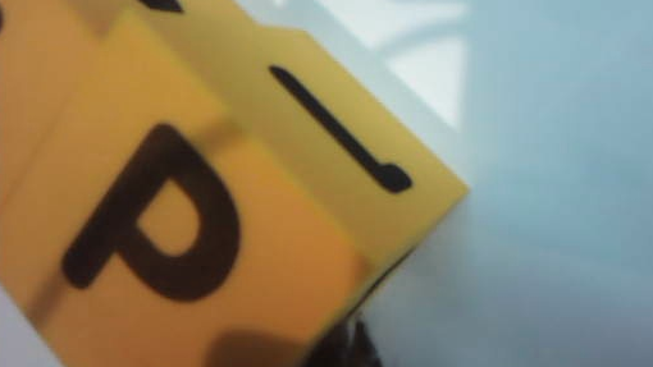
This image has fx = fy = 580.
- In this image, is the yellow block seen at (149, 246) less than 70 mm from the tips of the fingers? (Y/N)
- Y
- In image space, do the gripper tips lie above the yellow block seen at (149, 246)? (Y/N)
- N
